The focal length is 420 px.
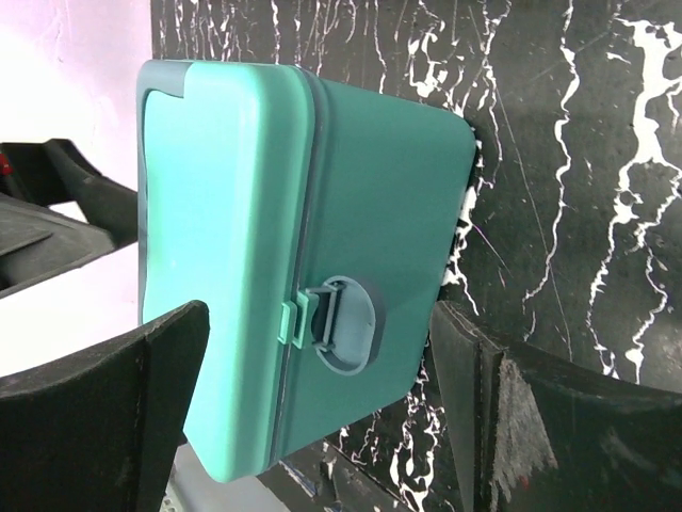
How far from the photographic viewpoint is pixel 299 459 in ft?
1.481

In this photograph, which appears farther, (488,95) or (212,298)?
(488,95)

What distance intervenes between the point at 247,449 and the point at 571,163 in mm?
221

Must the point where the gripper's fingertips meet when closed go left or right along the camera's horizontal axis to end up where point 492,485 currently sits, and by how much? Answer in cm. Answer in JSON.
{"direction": "right", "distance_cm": 4.2}

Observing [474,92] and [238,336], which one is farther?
[474,92]

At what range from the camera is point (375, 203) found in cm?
21.1

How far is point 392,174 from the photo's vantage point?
213 millimetres

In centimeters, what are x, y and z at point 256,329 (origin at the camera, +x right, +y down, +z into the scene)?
(-3.9, 3.1, 19.0)

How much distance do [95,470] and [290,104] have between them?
133 mm

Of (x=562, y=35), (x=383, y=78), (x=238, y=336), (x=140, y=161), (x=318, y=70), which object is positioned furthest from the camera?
(x=318, y=70)

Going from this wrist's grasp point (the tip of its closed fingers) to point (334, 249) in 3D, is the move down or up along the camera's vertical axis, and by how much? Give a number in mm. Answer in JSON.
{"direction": "up", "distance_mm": 22}

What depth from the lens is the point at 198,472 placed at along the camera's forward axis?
0.674 metres

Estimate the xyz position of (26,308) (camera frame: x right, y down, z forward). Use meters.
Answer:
(-0.506, 0.078, 0.664)

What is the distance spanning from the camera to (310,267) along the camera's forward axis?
0.641 ft

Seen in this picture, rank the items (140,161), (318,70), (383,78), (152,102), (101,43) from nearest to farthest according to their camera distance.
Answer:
(152,102) → (140,161) → (383,78) → (318,70) → (101,43)

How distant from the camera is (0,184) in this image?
0.296 meters

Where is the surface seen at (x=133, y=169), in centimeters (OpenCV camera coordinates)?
(-35.6, -15.5, 71.2)

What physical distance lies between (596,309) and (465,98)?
0.142 meters

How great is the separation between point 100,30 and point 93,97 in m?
0.103

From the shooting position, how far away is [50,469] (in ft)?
0.211

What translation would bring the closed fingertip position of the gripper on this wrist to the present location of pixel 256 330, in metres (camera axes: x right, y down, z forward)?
(-0.031, 0.015, 0.041)

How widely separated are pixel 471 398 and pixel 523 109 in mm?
183

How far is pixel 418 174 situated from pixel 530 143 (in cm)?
6.5

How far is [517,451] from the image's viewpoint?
0.081m

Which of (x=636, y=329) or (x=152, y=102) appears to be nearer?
(x=636, y=329)

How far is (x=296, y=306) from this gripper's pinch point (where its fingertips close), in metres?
0.044

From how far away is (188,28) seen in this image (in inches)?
21.93
